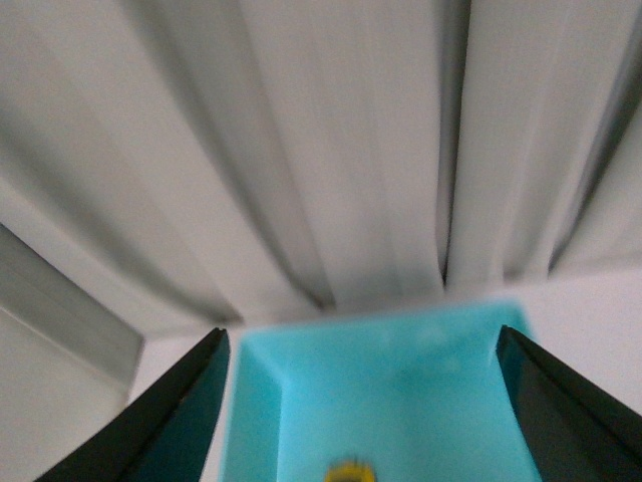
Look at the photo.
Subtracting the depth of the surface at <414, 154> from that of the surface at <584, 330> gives 110 millimeters.
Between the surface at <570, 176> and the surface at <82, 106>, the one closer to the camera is the surface at <82, 106>.
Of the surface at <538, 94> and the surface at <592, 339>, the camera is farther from the surface at <592, 339>.
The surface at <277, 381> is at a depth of 399 millimeters.
